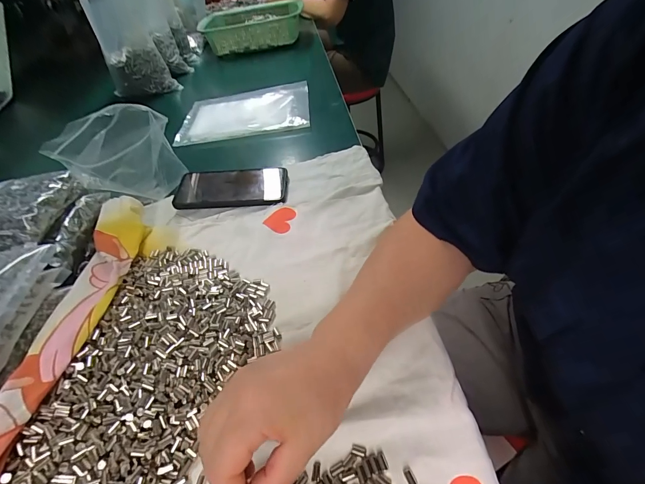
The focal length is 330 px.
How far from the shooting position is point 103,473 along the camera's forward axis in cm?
24.9

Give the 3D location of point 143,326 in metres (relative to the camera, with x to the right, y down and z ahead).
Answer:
(-0.176, 0.083, 0.327)

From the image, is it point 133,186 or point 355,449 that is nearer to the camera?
point 355,449

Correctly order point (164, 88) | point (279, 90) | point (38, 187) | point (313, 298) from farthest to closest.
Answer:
1. point (164, 88)
2. point (279, 90)
3. point (38, 187)
4. point (313, 298)

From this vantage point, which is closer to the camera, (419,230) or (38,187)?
(419,230)

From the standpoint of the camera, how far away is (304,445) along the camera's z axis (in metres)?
0.203

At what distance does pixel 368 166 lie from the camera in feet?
1.700

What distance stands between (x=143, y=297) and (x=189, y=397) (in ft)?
0.428

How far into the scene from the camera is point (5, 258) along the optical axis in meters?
0.315

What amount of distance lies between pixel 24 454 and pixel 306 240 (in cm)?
31.4

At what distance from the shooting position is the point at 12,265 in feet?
1.015

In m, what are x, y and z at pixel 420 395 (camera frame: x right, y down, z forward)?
(0.081, 0.127, 0.275)

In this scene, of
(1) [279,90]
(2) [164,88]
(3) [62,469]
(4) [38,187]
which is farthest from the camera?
(2) [164,88]

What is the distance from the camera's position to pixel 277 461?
201 mm

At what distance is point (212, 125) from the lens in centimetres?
66.3

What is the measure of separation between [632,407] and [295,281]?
290mm

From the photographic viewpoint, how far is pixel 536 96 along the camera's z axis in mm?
218

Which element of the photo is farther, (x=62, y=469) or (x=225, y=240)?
(x=225, y=240)

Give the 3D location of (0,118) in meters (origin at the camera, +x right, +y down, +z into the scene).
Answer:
(-0.845, -0.325, 0.872)

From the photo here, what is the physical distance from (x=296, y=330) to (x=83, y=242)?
303 mm

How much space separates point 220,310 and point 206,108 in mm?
525

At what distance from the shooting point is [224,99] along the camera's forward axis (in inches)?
28.52

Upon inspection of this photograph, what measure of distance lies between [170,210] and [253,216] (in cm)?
12.9
